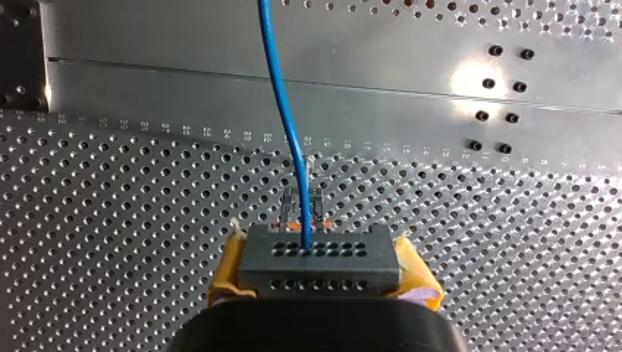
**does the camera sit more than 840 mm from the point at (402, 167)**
No

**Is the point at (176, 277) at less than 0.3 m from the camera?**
No

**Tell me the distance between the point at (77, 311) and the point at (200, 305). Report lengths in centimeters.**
13.8 cm

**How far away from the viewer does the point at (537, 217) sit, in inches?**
18.4 in

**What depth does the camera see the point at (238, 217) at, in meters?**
0.463 m

